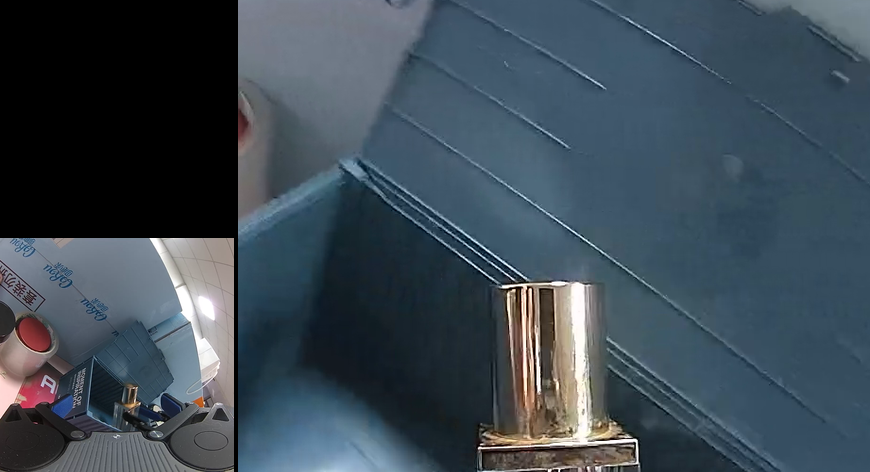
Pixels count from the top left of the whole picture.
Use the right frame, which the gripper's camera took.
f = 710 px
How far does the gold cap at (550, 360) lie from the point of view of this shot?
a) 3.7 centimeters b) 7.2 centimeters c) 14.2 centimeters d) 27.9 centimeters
c
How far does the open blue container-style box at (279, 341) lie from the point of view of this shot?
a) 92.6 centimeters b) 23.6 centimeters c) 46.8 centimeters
b
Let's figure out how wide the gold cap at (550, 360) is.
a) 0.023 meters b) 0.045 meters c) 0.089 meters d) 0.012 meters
a
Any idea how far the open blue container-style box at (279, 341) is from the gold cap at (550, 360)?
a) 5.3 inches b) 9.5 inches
a
